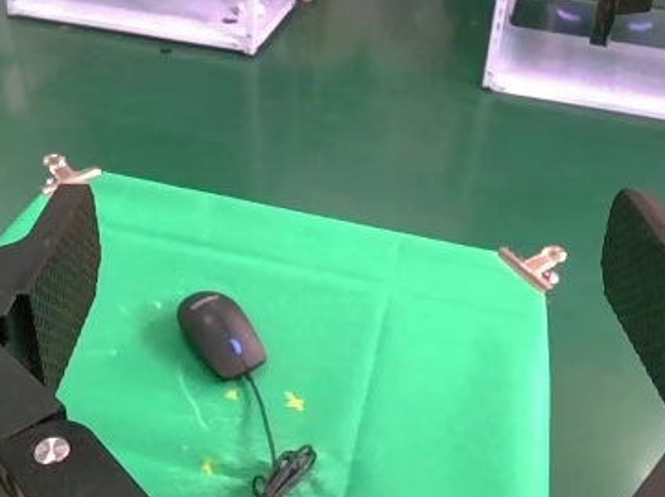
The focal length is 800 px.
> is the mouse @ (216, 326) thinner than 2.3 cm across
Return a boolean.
false
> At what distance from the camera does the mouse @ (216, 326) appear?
about 728 mm
